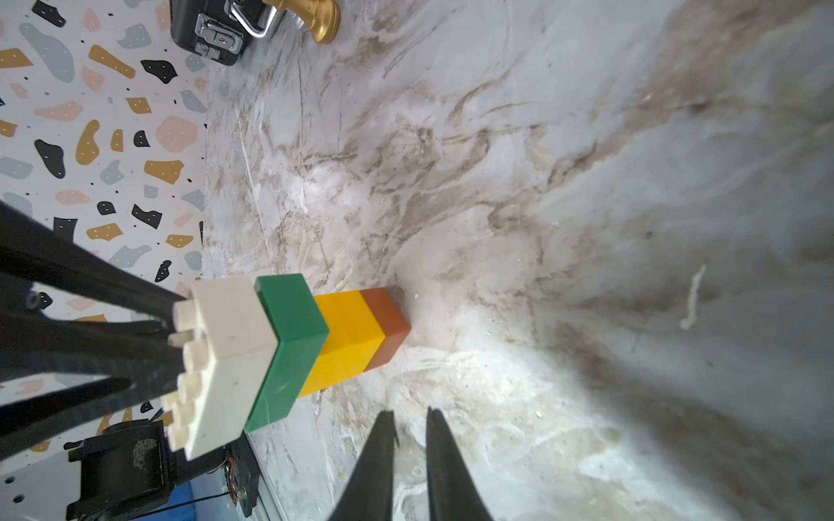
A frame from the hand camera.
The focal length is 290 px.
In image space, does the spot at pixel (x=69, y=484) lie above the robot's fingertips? no
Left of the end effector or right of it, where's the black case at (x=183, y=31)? left
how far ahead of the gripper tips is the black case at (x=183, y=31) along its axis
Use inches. 12.0 in
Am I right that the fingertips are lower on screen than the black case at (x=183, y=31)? yes
